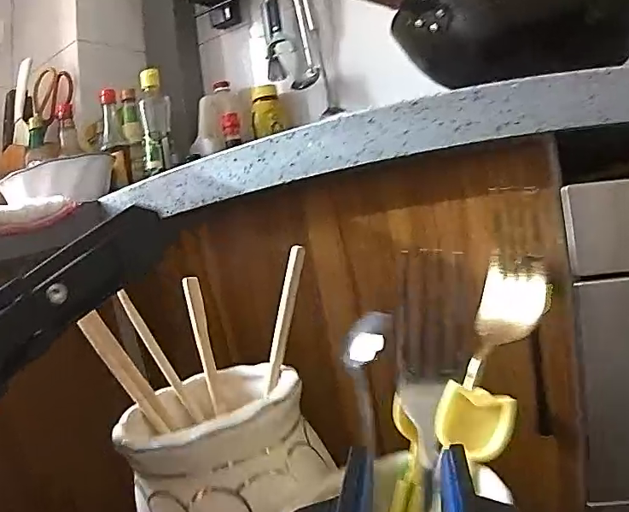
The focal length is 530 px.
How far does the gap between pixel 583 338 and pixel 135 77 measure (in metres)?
1.04

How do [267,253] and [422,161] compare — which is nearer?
[422,161]

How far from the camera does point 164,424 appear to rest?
220 millimetres

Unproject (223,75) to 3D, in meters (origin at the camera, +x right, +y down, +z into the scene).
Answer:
(-0.213, -0.406, 1.128)

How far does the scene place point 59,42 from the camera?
37.36 inches

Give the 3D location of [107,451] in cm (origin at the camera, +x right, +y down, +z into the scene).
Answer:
(-23.5, 20.3, 52.0)

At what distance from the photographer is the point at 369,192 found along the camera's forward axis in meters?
0.44

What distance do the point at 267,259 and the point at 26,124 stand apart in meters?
0.68

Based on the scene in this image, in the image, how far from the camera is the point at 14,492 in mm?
403

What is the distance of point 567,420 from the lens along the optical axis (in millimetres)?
386

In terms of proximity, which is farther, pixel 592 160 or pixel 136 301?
pixel 136 301

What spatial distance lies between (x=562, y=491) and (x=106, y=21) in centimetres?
116.7

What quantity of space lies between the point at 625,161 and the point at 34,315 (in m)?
0.43

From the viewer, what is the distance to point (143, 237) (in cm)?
14.5

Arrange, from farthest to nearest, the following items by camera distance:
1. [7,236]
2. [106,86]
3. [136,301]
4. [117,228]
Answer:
[106,86]
[136,301]
[7,236]
[117,228]

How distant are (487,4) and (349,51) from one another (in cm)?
52.5

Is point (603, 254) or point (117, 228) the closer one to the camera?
point (117, 228)

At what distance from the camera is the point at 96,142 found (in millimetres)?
915

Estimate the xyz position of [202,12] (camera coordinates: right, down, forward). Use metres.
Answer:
(-0.272, -0.563, 1.107)

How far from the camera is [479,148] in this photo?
38.8cm

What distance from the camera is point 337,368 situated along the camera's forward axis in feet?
1.56

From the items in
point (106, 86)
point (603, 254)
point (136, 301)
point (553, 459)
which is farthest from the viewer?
point (106, 86)

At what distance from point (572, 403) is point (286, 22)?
0.90 m
